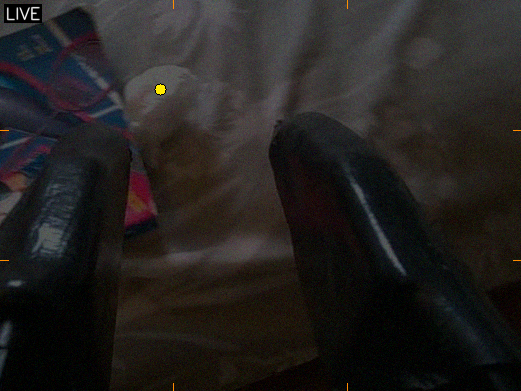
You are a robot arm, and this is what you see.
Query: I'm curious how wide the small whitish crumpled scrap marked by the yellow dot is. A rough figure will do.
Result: Probably around 4 centimetres.
